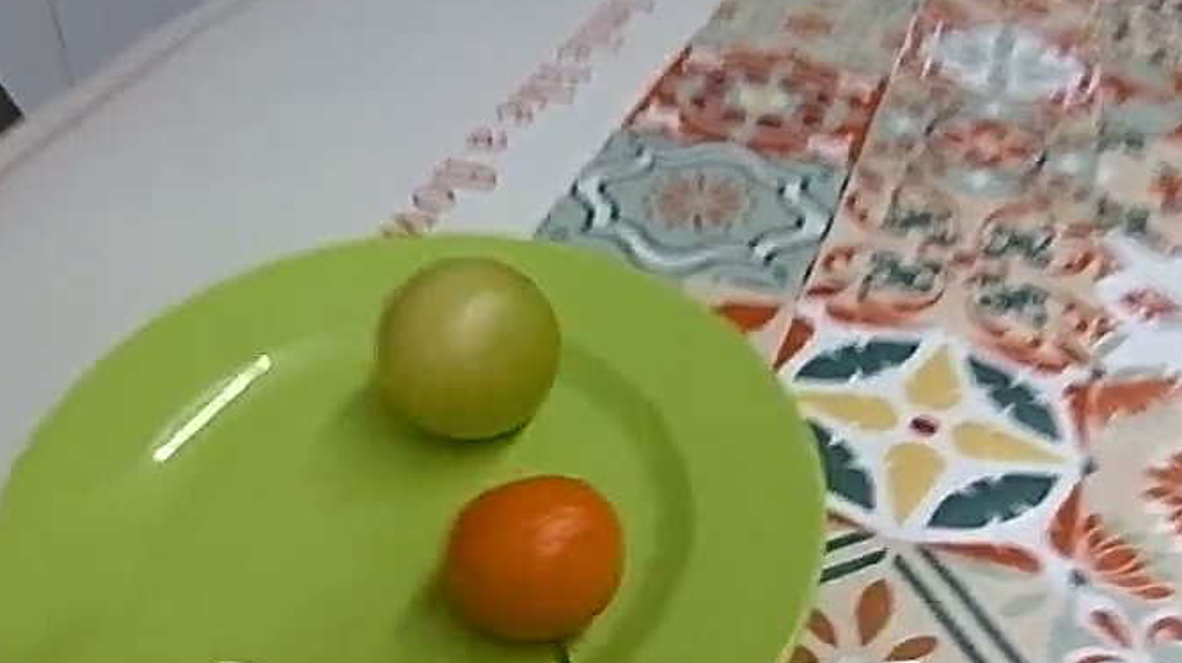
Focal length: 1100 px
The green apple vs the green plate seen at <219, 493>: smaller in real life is the green apple.
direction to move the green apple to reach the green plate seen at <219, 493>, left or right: left
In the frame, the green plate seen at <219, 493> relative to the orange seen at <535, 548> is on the left.
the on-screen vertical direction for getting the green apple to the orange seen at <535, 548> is down
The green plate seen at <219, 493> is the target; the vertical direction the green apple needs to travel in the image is down.
